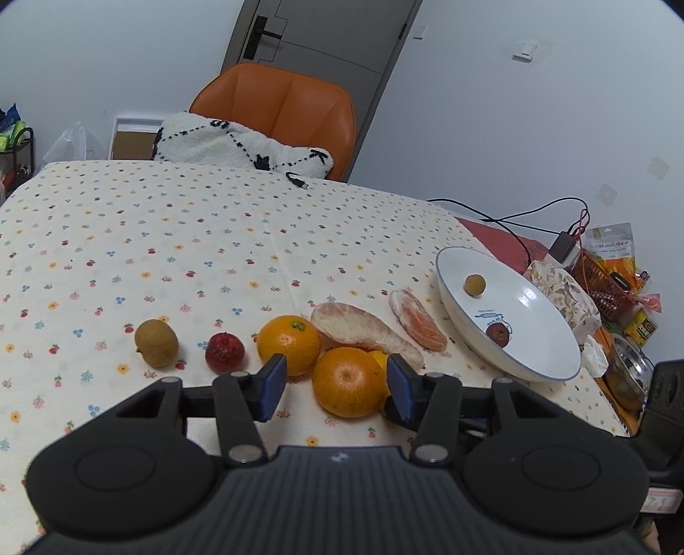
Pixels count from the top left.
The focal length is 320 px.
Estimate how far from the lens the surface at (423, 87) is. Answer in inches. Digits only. 50.2
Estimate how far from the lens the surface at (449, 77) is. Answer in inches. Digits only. 44.4
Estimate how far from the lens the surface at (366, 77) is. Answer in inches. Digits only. 57.5
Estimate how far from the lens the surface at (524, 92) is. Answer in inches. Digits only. 32.5
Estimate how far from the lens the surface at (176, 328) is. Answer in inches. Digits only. 7.4
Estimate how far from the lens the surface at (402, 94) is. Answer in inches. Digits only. 55.5
